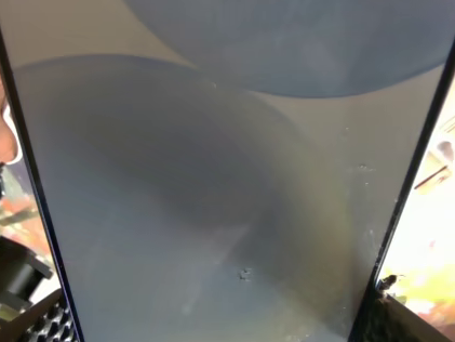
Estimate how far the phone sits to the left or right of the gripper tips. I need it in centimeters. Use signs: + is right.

+0.5

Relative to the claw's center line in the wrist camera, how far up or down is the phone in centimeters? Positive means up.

+5.6

